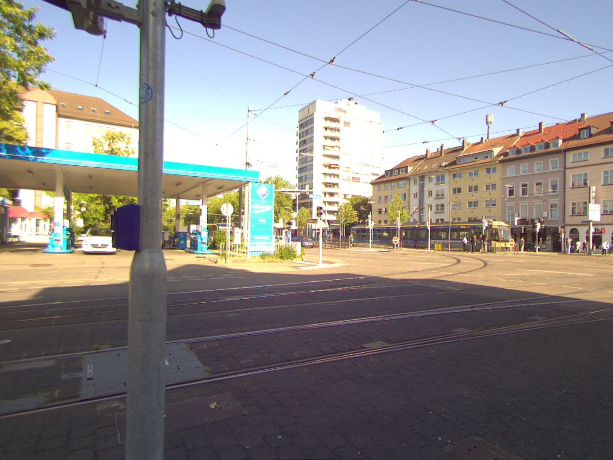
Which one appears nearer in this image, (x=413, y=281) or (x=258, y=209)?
(x=413, y=281)

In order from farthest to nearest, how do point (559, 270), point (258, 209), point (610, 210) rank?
point (610, 210) > point (258, 209) > point (559, 270)

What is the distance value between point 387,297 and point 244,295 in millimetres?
3059

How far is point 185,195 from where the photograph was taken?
3703cm

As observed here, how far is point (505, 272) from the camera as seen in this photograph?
13.8 m

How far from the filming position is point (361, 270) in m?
14.2

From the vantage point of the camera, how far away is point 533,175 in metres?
58.0

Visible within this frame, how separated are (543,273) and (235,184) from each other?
66.1 feet

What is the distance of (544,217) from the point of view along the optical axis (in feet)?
185

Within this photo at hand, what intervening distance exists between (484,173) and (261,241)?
188ft

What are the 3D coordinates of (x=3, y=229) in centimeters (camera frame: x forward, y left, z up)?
(3490, 2765, 8)

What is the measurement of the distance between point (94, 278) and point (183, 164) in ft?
37.1

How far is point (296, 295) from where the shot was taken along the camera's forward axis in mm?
8131

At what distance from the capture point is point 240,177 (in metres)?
23.8

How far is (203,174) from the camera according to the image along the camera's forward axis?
22938 millimetres

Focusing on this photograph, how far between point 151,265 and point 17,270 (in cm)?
431

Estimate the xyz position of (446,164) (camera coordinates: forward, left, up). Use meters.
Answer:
(71.91, -26.89, 12.02)

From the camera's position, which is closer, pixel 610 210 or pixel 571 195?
pixel 610 210

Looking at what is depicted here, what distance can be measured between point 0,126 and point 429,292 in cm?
5357

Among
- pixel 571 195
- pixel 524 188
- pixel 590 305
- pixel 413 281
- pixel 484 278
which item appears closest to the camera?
pixel 590 305

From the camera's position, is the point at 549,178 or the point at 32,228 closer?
the point at 32,228

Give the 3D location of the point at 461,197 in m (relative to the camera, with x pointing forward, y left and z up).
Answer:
(69.45, -28.68, 5.82)

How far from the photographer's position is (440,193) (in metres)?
73.6
